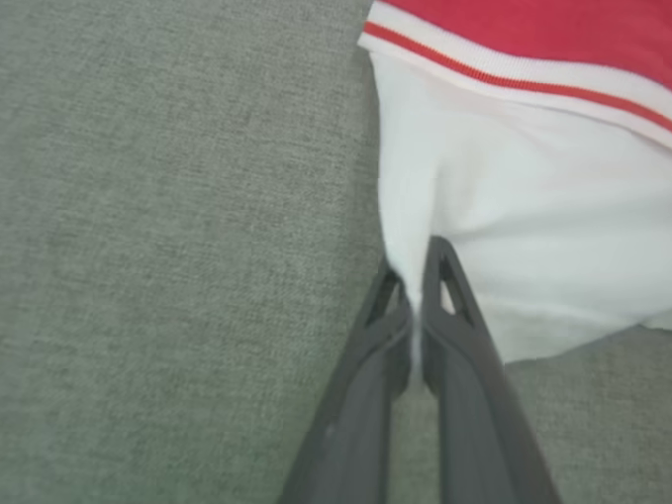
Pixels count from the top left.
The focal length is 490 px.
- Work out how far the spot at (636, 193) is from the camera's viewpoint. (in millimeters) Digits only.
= 126
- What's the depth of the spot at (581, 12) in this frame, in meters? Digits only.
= 0.15
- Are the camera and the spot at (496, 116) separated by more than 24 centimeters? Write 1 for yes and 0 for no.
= 0
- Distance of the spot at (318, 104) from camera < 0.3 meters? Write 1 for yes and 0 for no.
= 1
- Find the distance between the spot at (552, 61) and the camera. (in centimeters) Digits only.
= 15
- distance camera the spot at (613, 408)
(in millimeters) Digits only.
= 121
